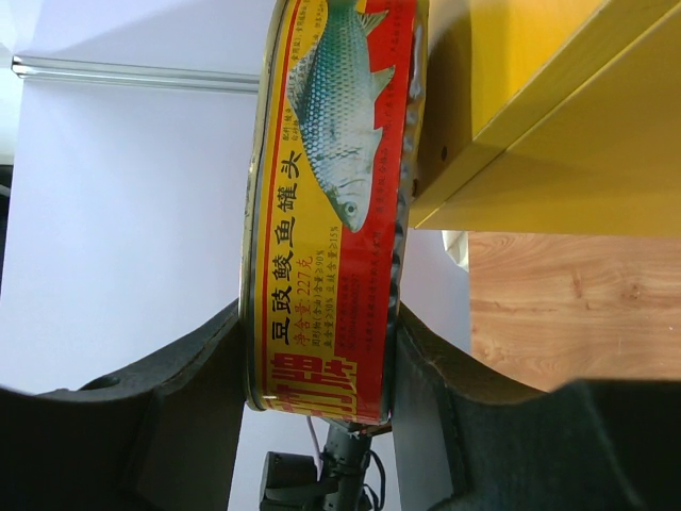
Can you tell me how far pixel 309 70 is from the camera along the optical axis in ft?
0.378

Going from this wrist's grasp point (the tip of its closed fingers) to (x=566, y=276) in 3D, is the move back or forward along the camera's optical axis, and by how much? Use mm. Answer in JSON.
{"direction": "forward", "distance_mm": 430}

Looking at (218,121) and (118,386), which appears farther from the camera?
(218,121)

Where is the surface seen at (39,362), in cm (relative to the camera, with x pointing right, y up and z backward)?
(-55.8, -20.6, -76.8)

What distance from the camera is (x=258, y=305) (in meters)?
0.116

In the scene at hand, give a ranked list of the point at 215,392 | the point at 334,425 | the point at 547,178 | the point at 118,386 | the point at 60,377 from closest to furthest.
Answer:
the point at 118,386, the point at 215,392, the point at 547,178, the point at 334,425, the point at 60,377

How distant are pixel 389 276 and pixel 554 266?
582mm

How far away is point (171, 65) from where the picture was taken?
83.9 cm

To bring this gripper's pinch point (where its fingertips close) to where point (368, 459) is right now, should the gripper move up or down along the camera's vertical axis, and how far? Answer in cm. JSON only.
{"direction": "down", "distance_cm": 23.4}

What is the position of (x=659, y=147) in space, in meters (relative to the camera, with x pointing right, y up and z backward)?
(0.091, 0.030, -0.116)

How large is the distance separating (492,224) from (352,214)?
0.107 meters

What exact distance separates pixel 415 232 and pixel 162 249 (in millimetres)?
540

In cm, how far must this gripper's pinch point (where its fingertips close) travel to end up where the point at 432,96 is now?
8.7

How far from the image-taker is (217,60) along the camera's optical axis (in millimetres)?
853

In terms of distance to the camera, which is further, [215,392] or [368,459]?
[368,459]

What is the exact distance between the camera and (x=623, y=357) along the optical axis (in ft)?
1.572

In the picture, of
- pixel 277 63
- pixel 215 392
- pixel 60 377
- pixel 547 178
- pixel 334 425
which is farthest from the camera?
pixel 60 377

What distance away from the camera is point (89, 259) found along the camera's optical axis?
0.804 m

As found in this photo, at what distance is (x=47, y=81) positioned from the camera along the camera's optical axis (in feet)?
2.664

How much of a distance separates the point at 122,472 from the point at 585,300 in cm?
60.1

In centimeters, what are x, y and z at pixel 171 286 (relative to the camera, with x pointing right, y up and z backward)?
(-33.5, -6.9, -83.3)

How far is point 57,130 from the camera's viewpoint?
0.809 metres

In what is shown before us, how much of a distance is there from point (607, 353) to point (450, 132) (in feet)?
1.647

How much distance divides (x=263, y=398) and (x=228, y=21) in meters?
0.899

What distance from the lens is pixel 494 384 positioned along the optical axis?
73mm

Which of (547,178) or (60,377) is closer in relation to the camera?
(547,178)

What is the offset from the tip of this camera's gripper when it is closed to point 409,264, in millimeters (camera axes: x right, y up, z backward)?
(165, -7, -771)
